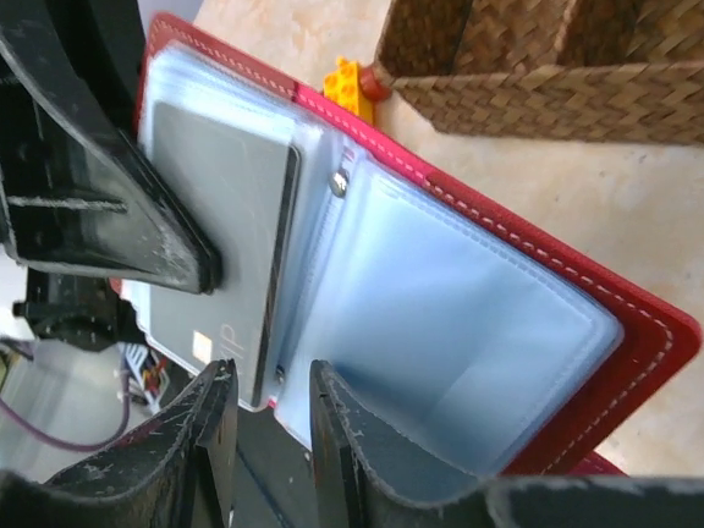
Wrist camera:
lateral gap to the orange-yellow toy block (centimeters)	5.2 right
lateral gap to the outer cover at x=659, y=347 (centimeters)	7.6 right
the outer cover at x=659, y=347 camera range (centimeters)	10.0
